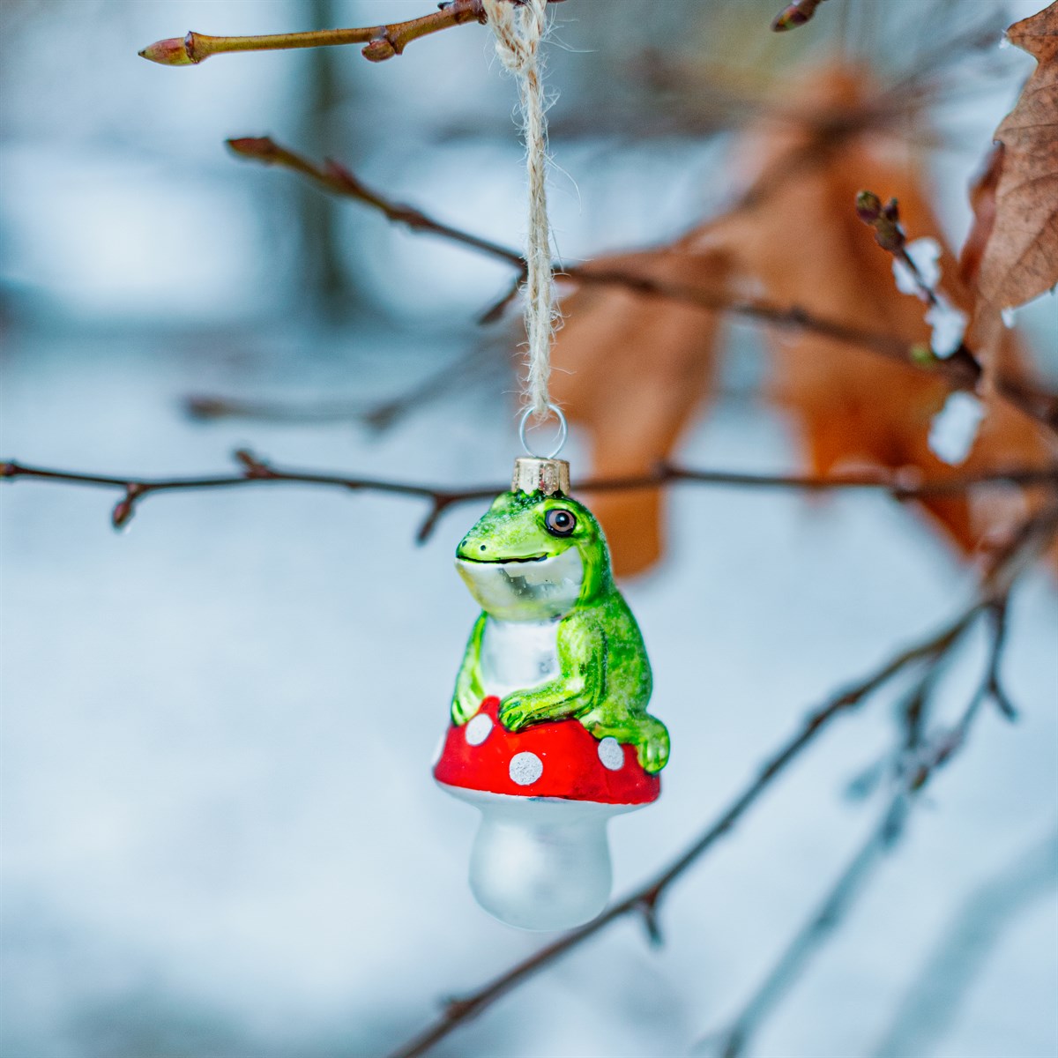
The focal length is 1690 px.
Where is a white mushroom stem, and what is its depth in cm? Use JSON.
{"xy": [540, 858], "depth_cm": 27.9}
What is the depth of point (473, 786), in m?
0.28
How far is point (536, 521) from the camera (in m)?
0.28
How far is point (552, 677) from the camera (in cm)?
28.0
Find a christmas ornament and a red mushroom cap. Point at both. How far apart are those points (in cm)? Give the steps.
Christmas ornament: pixel (548, 704), depth ≈ 27.7 cm
Red mushroom cap: pixel (541, 762), depth ≈ 27.4 cm
Offset in the image plane ≈ 0.9 cm
Depth offset = 27.7 − 27.4 = 0.3 cm
Total distance = √(offset in the image plane² + depth offset²) = √(0.9² + 0.3²) = 0.9 cm
